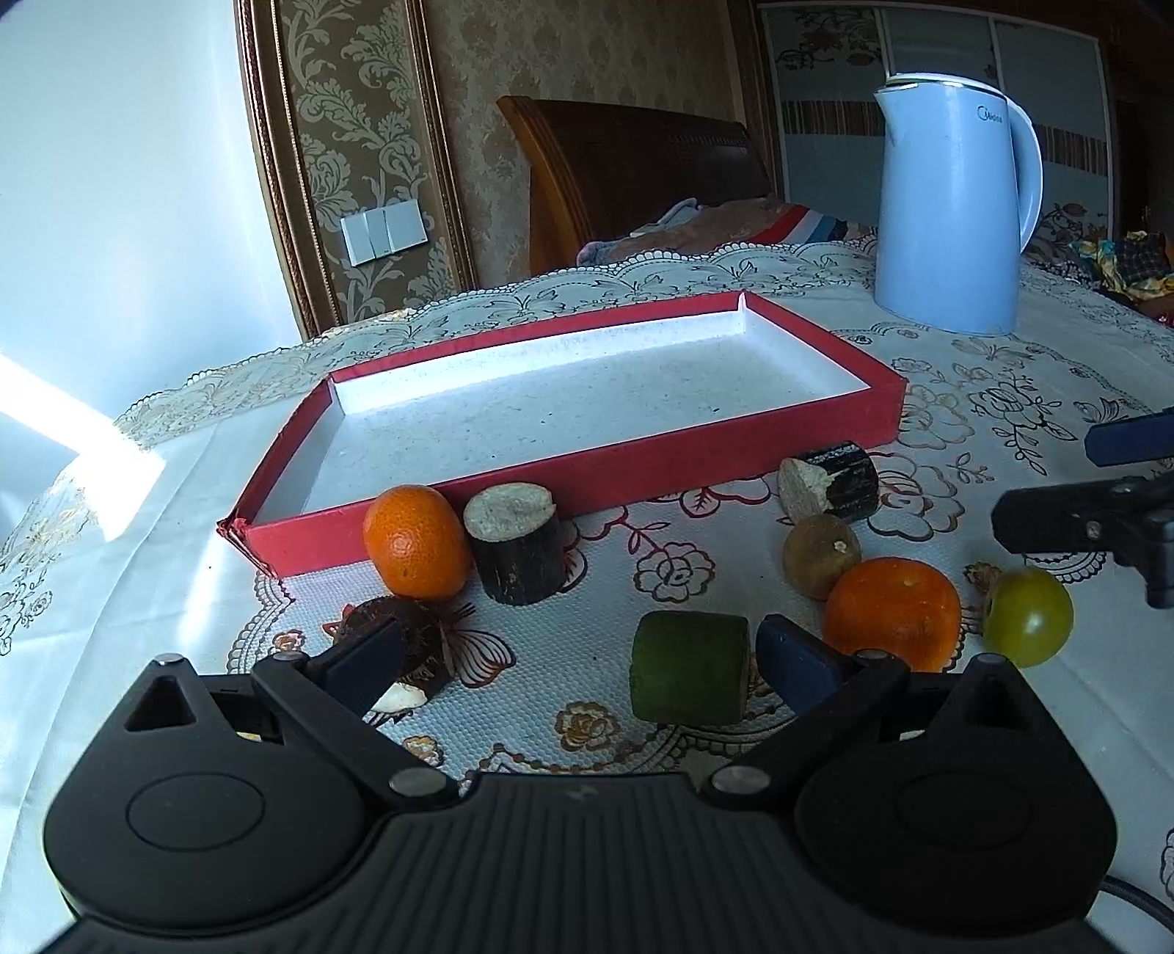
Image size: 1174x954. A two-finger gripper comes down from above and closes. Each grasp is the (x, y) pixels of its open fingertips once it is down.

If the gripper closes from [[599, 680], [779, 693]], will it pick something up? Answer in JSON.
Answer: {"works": true}

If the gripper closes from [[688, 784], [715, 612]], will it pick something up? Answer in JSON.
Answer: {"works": true}

